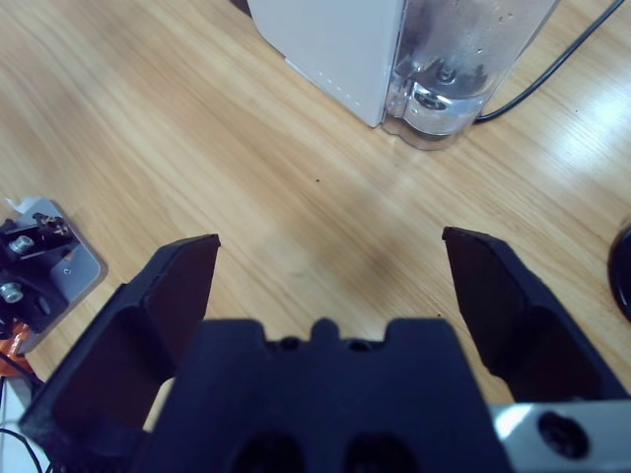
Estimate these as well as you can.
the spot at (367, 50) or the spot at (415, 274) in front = The spot at (367, 50).
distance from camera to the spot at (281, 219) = 27 cm.
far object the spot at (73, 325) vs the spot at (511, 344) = The spot at (73, 325).
